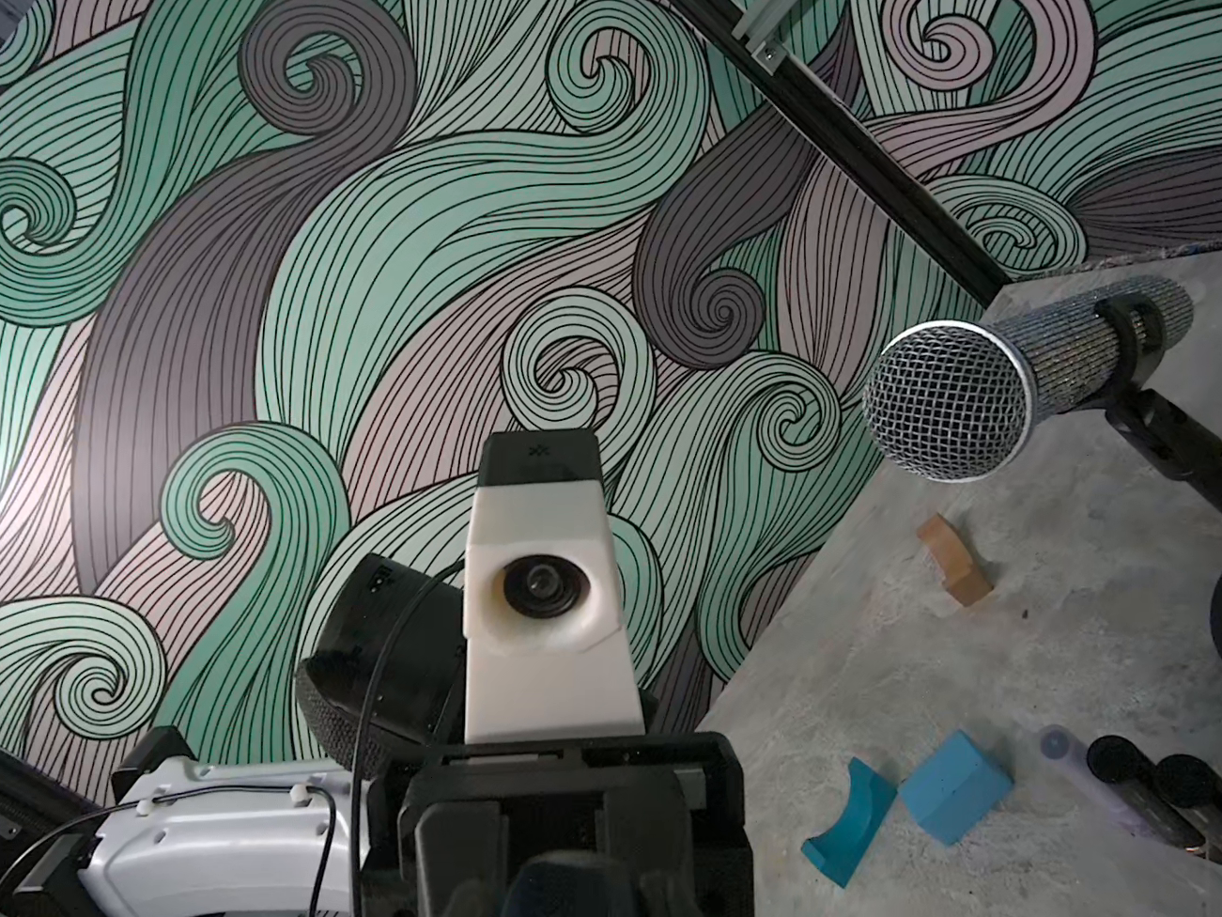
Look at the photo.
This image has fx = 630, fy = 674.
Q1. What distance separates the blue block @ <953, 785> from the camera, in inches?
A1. 15.0

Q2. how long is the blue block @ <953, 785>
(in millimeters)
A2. 55

